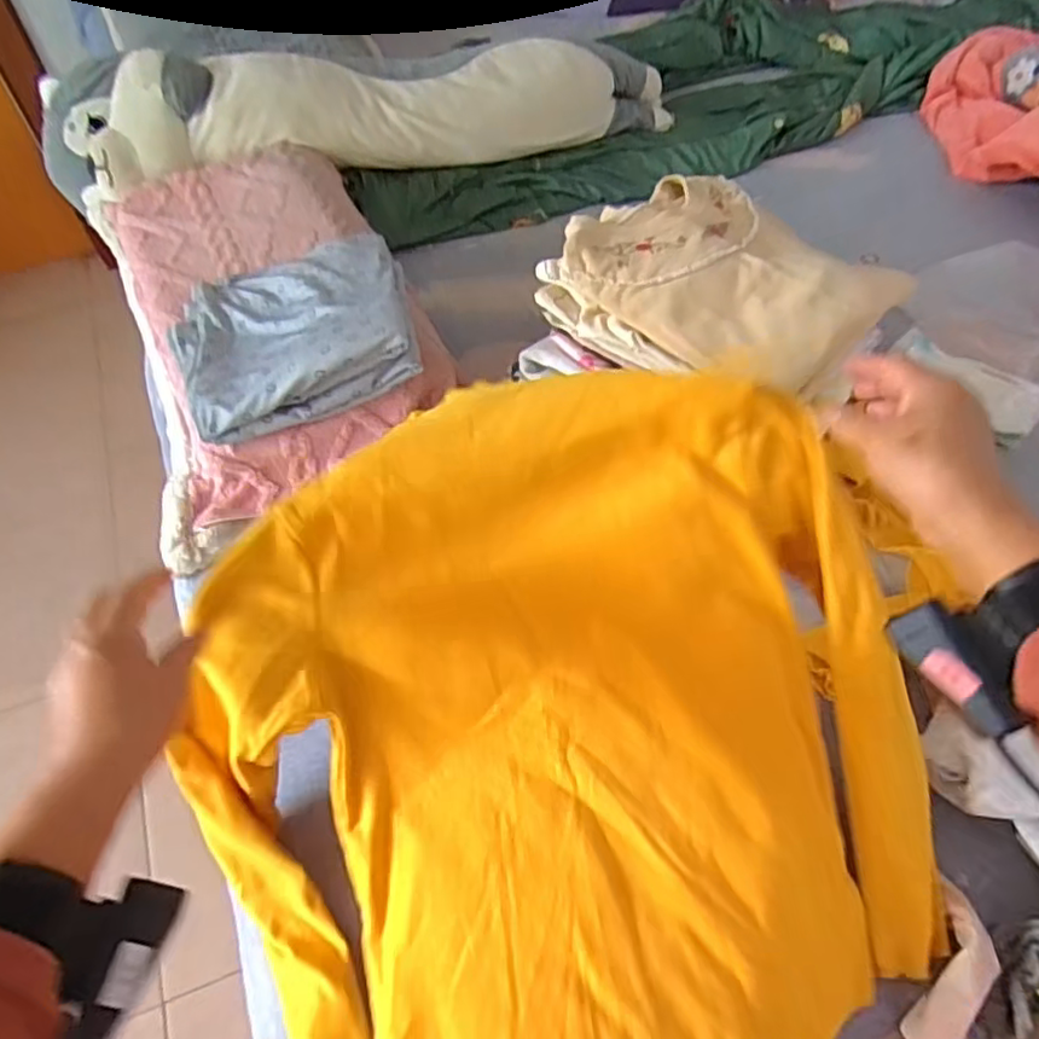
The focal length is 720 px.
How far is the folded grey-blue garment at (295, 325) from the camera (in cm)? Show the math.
Opposite edges: (181, 378), (407, 303)
Physical size ≈ 26.5 cm
Apparent size = sqrt((407 - 181)^2 + (378 - 303)^2) = 238 px
Distance from the camera = focal length * physical size / apparent size = 720 * 26.5 / 238 = 80.2 cm
